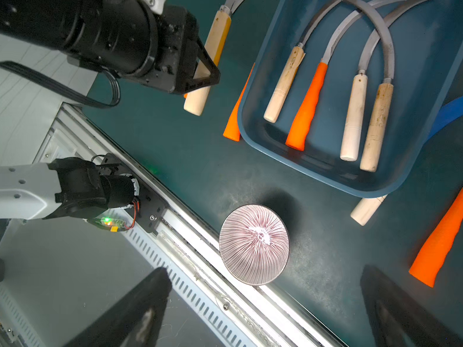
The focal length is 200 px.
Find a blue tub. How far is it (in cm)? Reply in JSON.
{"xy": [431, 31], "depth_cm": 31.0}
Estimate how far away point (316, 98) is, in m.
0.335
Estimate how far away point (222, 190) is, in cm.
38.6
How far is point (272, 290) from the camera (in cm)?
34.8
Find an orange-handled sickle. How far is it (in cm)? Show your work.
Pixel: (306, 112)
Opposite edges: (294, 148), (319, 62)
Size in the image = √((319 - 294)² + (148 - 62)²) = 90 px
Real size ≈ 14.6 cm
Depth = focal length × real size / size in the image = 200 × 14.6 / 90 = 32.4 cm
